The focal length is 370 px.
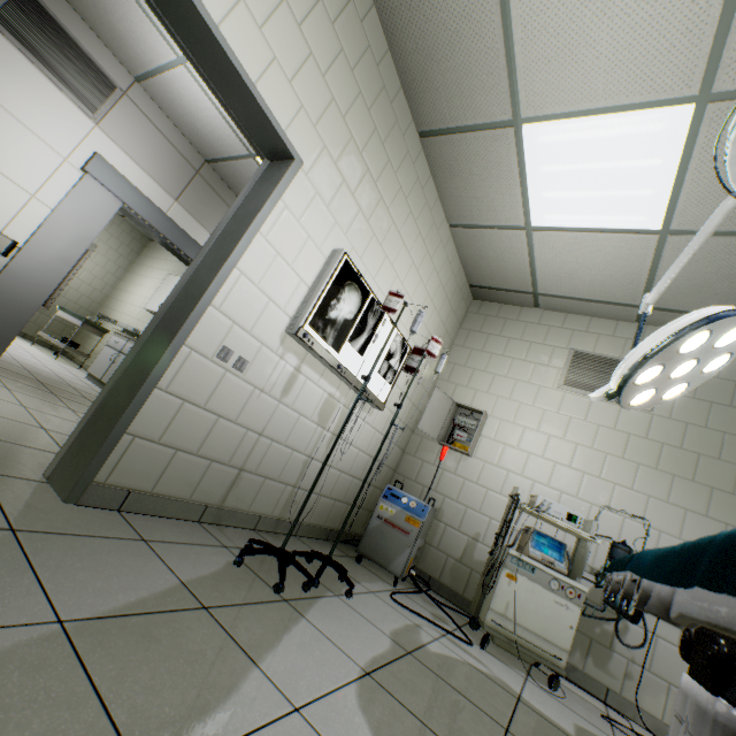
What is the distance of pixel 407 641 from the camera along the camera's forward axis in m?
2.03

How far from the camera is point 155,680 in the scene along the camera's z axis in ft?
3.12

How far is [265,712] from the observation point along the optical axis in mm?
1026

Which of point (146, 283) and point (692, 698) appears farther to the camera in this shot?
point (146, 283)

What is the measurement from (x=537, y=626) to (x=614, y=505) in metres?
1.35

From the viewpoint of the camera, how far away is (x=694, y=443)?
10.5 ft

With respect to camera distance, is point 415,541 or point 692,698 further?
point 415,541

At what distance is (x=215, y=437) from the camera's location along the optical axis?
2.19 metres

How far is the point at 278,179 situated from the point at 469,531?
11.4 ft

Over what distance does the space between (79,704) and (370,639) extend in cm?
135

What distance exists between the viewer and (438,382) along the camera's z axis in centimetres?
453

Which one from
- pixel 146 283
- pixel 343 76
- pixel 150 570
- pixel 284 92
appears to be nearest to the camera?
pixel 150 570

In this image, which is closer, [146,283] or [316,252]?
[316,252]

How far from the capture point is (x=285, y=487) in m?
2.79

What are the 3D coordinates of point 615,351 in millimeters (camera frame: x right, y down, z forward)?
(2570, -173, 3816)

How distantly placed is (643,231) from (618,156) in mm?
729

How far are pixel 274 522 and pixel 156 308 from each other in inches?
208

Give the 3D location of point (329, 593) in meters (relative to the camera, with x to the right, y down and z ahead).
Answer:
(-0.22, 1.31, 2.13)

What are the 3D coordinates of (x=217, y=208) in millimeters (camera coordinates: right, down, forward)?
(-2082, -2210, 5105)

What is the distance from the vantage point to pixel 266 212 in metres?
2.07

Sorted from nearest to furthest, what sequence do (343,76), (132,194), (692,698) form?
(692,698), (343,76), (132,194)

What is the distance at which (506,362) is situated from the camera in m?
4.27

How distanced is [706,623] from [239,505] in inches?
93.2
